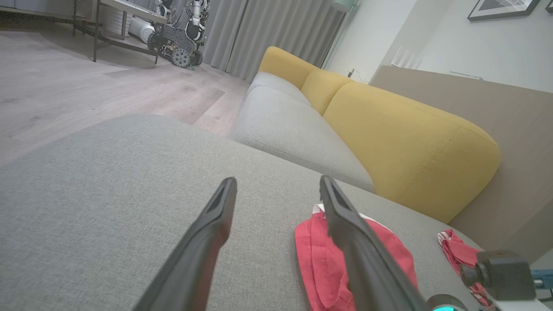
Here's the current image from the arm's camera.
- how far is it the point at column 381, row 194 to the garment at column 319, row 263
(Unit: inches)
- about 27.4 in
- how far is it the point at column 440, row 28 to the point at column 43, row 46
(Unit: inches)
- about 115.4 in
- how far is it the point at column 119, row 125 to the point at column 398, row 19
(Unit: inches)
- about 86.8 in
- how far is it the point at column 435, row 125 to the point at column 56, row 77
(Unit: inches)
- about 72.7 in
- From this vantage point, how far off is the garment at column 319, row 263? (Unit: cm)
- about 23.2 cm
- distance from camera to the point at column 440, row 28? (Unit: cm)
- about 160.0 cm
